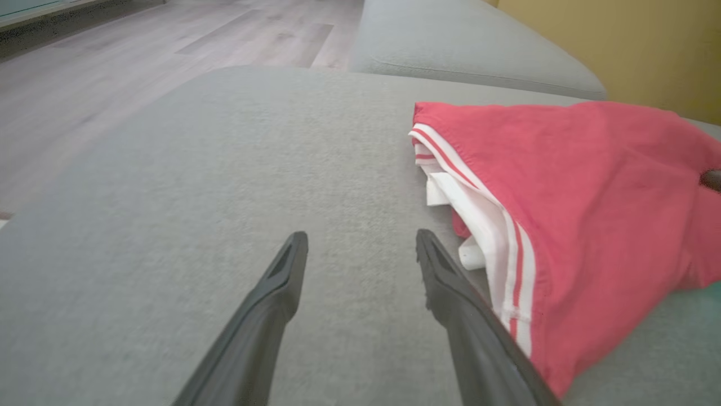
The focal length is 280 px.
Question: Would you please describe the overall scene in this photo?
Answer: The photo looks across a grey upholstered surface, with two dark gripper fingers reaching in from the bottom. A crumpled red cloth item with white striped trim lies on the right. Behind it are a grey cushion, a yellowish surface and a pale wood-look floor.

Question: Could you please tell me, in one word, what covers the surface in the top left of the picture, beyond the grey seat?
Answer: Floor

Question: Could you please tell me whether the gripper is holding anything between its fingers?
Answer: No, there is nothing held between the gripper's fingers.

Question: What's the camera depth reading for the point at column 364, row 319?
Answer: about 0.142m

